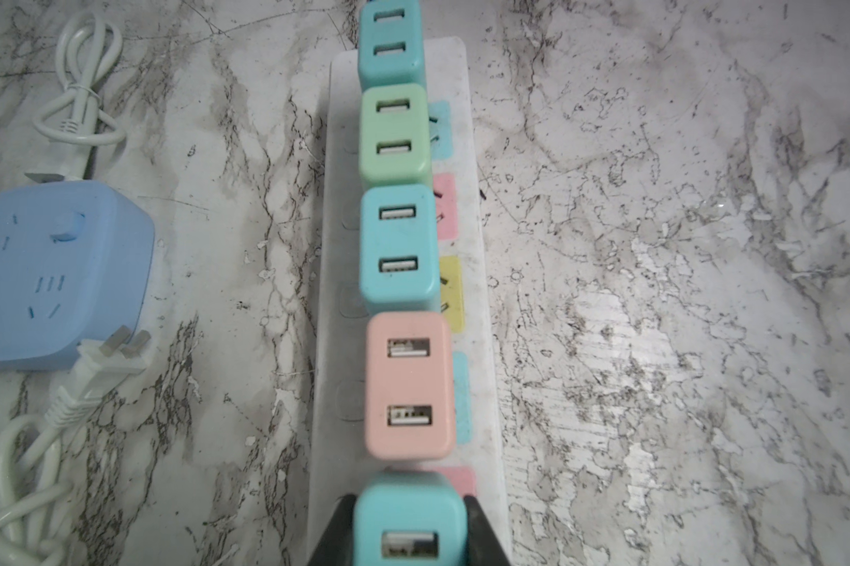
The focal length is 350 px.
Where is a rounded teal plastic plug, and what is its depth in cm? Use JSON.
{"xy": [408, 541], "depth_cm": 7.6}
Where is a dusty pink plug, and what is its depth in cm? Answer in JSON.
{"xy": [408, 385], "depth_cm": 9.6}
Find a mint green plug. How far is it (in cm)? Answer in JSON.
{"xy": [393, 132], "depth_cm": 12.2}
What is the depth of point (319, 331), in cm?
15.0
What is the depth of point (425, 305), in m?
0.106
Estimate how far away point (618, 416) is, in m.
0.157
